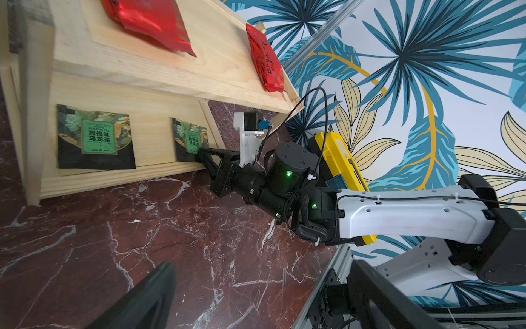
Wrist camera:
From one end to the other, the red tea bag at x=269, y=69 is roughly 0.109 m.
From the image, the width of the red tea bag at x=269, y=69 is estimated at 0.035 m.
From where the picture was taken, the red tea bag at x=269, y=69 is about 0.272 m away.
